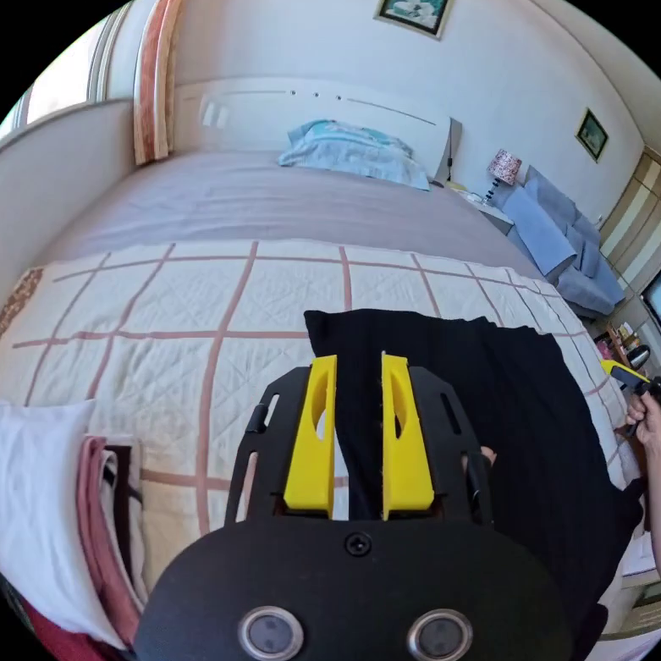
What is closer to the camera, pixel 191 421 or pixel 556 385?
pixel 191 421

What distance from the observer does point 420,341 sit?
1.136 ft

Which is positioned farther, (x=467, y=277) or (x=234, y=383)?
(x=467, y=277)

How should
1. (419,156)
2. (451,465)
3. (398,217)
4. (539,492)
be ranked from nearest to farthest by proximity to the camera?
(451,465), (539,492), (398,217), (419,156)

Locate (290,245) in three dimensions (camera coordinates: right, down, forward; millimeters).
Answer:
(-84, -180, 484)

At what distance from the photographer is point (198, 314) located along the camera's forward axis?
325 mm

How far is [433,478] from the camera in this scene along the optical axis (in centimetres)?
5.8

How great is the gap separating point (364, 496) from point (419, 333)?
252mm

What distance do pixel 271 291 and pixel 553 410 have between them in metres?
0.54

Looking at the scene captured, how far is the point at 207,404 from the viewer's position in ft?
0.79

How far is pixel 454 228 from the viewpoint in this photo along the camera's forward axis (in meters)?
0.80

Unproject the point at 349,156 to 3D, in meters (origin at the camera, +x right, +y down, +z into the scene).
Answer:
(0.079, -0.912, 1.067)

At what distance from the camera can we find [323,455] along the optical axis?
0.229 ft

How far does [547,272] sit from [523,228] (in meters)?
0.43

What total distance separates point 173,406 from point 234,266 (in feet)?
0.89

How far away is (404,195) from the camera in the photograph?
96.0cm

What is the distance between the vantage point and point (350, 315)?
1.181 feet

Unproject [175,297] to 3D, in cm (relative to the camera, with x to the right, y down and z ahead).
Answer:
(-25.1, -6.0, 34.2)

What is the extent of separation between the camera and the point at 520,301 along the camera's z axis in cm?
53.6

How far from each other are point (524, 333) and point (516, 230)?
1.76 m

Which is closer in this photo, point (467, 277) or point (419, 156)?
point (467, 277)

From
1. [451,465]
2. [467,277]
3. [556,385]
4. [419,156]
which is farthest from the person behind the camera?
[419,156]

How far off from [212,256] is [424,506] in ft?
1.62
